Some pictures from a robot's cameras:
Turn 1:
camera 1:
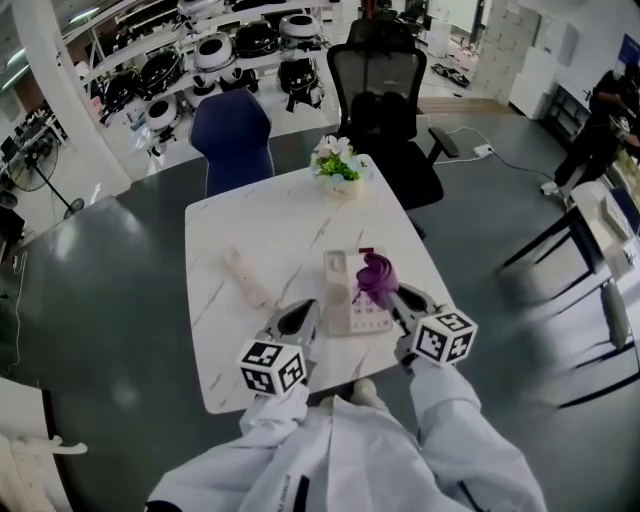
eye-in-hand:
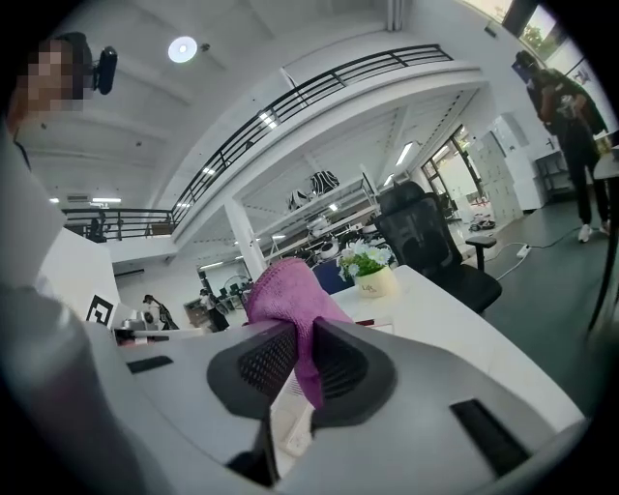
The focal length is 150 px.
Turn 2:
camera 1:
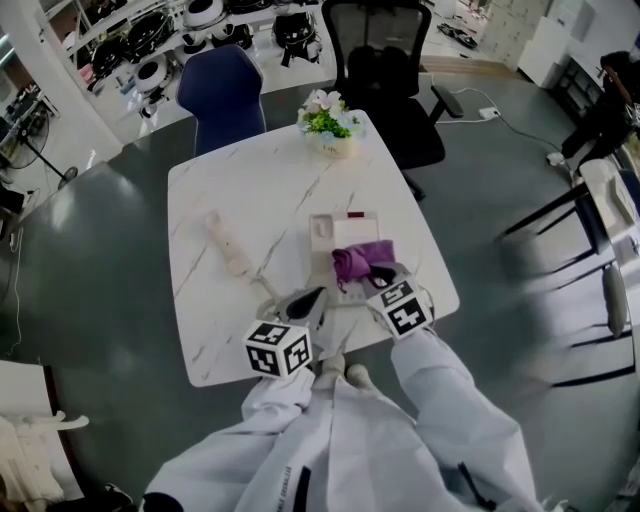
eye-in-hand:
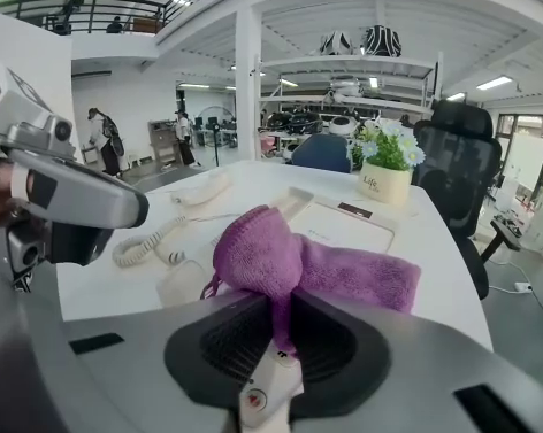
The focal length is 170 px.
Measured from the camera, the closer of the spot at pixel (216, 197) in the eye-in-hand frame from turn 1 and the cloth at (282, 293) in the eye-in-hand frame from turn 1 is the cloth at (282, 293) in the eye-in-hand frame from turn 1.
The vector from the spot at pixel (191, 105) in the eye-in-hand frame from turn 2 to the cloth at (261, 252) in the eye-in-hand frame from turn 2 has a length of 578.6 cm.
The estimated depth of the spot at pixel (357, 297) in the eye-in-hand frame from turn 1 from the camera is 49.7 cm.
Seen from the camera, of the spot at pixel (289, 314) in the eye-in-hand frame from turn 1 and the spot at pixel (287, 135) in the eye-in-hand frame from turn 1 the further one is the spot at pixel (287, 135) in the eye-in-hand frame from turn 1.
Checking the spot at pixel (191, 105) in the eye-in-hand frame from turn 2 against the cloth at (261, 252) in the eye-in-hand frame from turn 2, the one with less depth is the cloth at (261, 252) in the eye-in-hand frame from turn 2.
